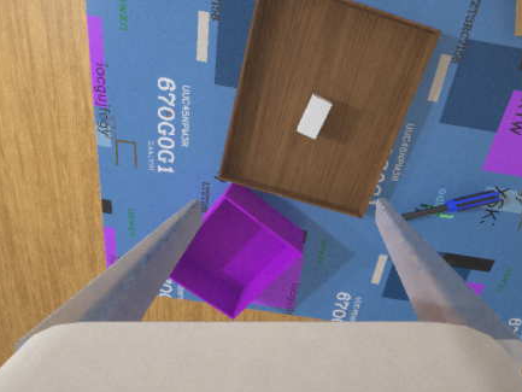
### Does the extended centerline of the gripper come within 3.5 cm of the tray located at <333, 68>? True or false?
false

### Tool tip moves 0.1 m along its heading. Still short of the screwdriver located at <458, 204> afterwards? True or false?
true

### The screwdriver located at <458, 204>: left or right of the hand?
right

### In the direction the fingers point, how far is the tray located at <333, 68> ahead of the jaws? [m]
0.215 m

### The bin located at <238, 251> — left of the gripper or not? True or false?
true

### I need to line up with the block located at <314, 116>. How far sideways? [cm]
1.9 cm to the right

